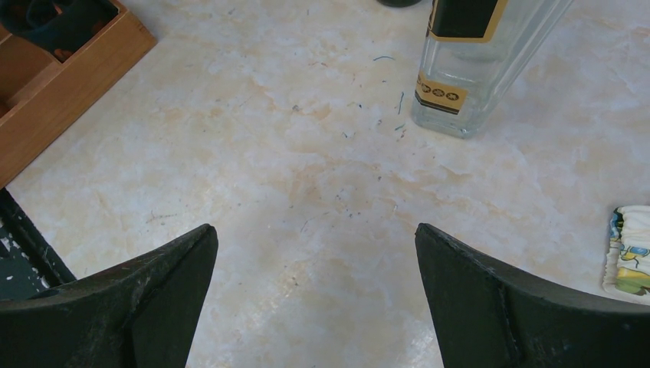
**Question:** Which way, right or left, should the robot turn its wrist to bring the labelled bottle @ <486, 34> to the middle of the picture?
(A) right (B) left
**Answer:** (A)

**Question:** Would rotating the camera to the right push the labelled bottle @ <486, 34> further from the centre of view?
(A) no (B) yes
**Answer:** (A)

**Question:** Dragging the wooden tray @ <50, 90> to the left in the image: away from the centre or toward the centre?
(A) away from the centre (B) toward the centre
**Answer:** (A)

